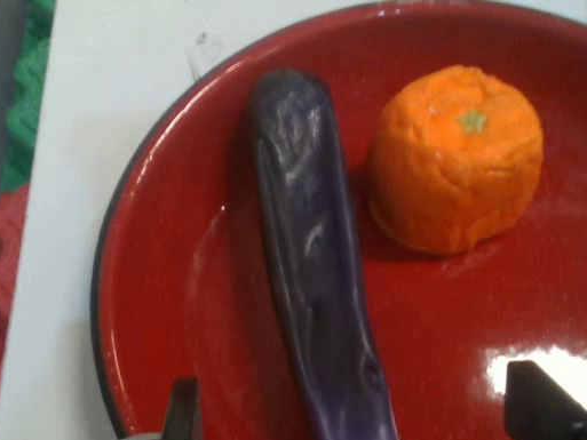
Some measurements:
Would you say the red plate or the orange is farther from the camera? Reply in plain English.
=> Of the red plate and the orange, the more distant from the viewpoint is the red plate.
How wide is the orange where the fingers would close on it? Reply in plain English.
=> The physical width of the orange comes out to 2.3 inches.
Looking at this photo, what's the depth of the dark purple eggplant? Reply in plain English.
=> From the lens, the dark purple eggplant is about 9.5 inches away.
How far does the dark purple eggplant @ [312, 250] sit from the orange @ [457, 153]? Reply in plain English.
=> As the crow flies, the orange to the dark purple eggplant is 2.2 inches.
